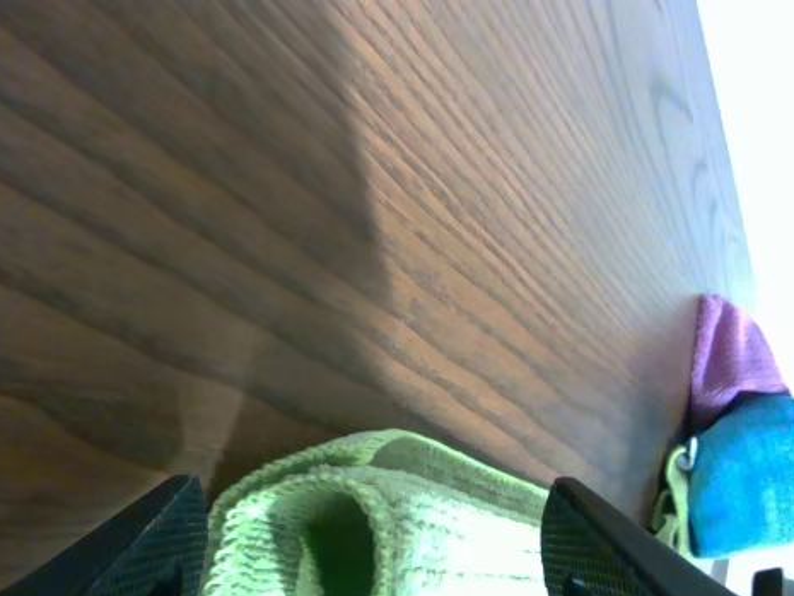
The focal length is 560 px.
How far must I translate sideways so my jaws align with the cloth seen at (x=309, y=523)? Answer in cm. Left by 1.2 centimetres
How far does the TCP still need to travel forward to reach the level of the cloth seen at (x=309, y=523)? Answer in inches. 0.5 inches
